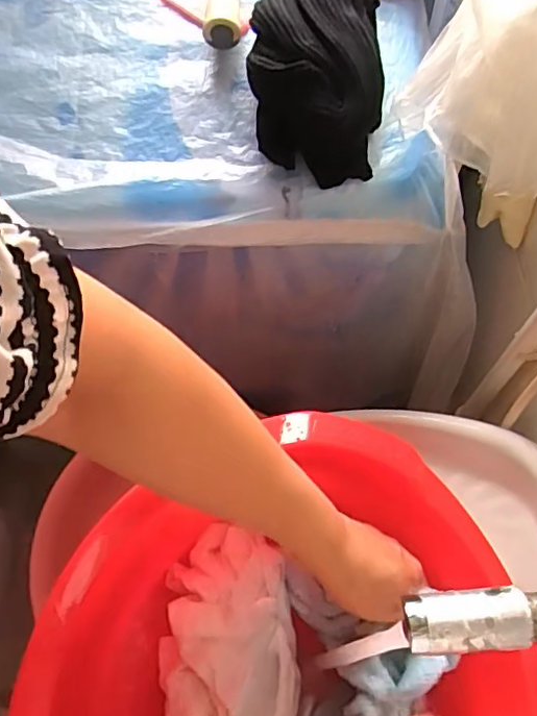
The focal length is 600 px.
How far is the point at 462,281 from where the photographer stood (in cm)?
54.9

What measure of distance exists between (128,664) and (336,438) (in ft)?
0.812

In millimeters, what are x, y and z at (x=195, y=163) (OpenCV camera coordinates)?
(-56, -151, 458)

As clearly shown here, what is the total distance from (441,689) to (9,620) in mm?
565

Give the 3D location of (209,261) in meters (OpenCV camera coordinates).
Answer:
(-0.049, -0.081, 0.495)

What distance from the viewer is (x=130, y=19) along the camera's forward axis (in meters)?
0.485

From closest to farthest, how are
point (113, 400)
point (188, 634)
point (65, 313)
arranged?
point (65, 313)
point (113, 400)
point (188, 634)

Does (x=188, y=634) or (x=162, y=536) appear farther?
(x=162, y=536)

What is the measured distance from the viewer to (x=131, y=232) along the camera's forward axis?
18.22 inches

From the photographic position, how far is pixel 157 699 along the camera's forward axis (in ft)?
1.586

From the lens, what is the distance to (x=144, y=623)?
500mm

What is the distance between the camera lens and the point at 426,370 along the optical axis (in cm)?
66.3

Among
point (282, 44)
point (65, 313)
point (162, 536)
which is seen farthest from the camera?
point (162, 536)

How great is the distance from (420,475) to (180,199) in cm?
28.0

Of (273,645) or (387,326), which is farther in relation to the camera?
(387,326)

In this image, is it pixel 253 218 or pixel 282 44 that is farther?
pixel 253 218

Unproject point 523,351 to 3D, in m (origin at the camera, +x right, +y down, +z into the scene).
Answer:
(0.233, -0.006, 0.540)

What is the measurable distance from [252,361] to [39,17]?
377 mm

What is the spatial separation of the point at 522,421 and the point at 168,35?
46.2 centimetres

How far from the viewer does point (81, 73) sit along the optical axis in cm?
47.8

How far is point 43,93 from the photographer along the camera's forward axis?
18.66 inches

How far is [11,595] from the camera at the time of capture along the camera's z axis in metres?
0.813

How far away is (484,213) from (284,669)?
425 millimetres
